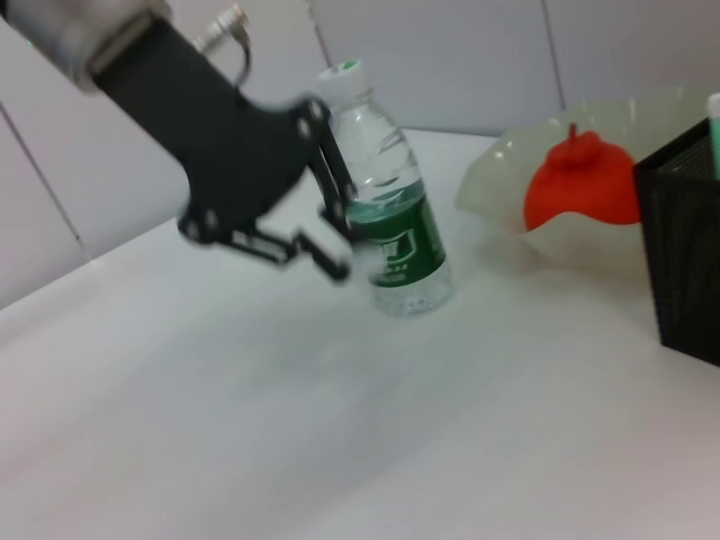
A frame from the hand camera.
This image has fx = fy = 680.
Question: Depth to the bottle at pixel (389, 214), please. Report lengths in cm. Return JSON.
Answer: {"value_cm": 45.1}

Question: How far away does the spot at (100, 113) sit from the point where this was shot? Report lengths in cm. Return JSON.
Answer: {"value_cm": 83.5}

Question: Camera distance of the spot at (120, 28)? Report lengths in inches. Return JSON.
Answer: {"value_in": 12.1}

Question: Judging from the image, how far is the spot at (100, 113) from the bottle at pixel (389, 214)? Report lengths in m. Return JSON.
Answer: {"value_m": 0.535}

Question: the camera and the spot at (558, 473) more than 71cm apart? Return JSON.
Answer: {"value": false}

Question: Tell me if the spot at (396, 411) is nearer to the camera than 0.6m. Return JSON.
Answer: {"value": true}

